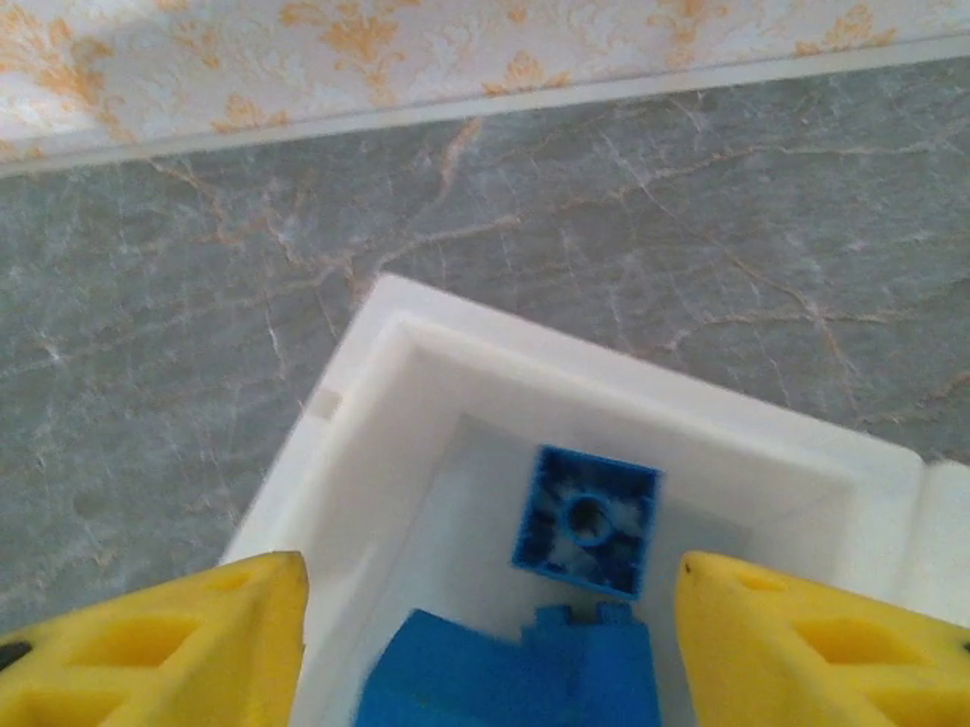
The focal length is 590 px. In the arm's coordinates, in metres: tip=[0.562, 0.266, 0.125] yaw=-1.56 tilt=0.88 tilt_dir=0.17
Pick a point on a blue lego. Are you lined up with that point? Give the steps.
Blue lego: pixel (587, 521)
Spot straight below the gripper: (551, 598)
Error right in the picture ≈ 0.013 m
Error up in the picture ≈ 0.017 m
Picture right, in the arm's axes = (cos(yaw), sin(yaw)) = (cos(-1.56), sin(-1.56)) = (0.011, -1.000)
Picture up, in the arm's axes = (-sin(yaw), cos(yaw)) = (1.000, 0.011)
Move = error right × picture right + error up × picture up = 0.013 × (0.011, -1.000) + 0.017 × (1.000, 0.011) = (0.017, -0.013) m
Target = tip + move = (0.562, 0.266) + (0.017, -0.013) = (0.579, 0.253) m
Distance to move = √(0.017² + (-0.013)²) = 0.021 m
Lined up (within 0.02 m)? 0.021 ≥ 0.02, so no
